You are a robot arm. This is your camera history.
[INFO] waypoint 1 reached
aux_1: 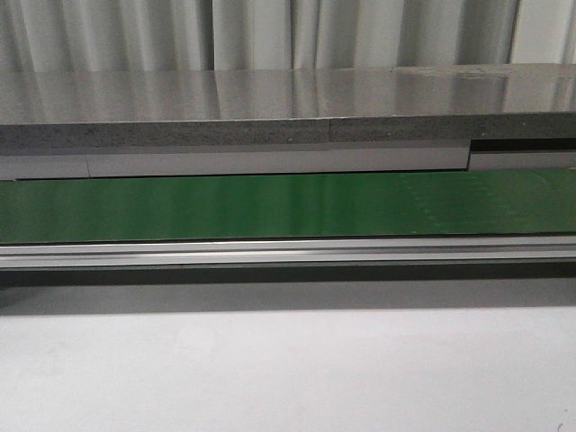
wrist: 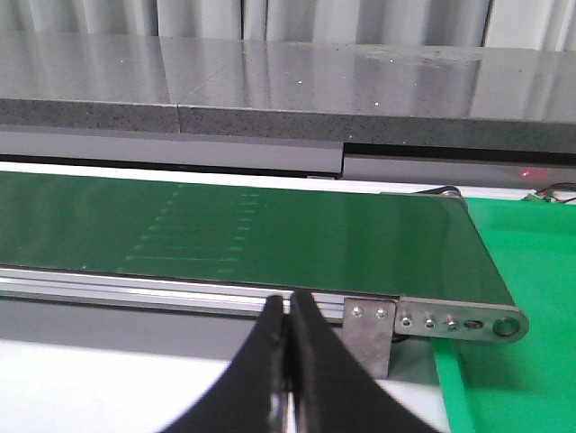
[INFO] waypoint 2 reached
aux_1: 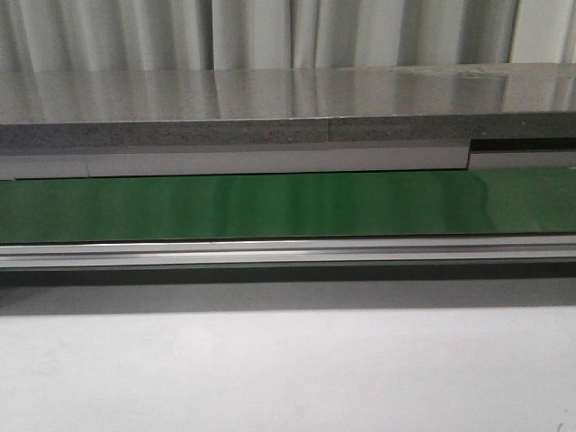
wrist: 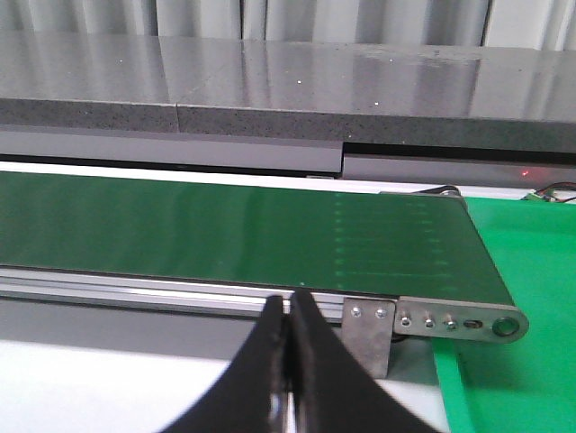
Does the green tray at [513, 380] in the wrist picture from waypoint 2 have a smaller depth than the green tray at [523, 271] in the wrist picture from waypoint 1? yep
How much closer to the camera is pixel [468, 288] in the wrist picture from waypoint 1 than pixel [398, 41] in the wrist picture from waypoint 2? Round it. 81 cm
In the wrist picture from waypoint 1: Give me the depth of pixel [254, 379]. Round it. 8 cm
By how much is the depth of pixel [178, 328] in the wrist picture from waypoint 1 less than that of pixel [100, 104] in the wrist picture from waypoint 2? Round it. 22 cm
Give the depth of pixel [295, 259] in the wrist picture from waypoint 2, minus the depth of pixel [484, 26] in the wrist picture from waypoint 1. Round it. -74 cm
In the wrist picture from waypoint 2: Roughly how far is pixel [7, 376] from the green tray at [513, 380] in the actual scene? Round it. 36 cm
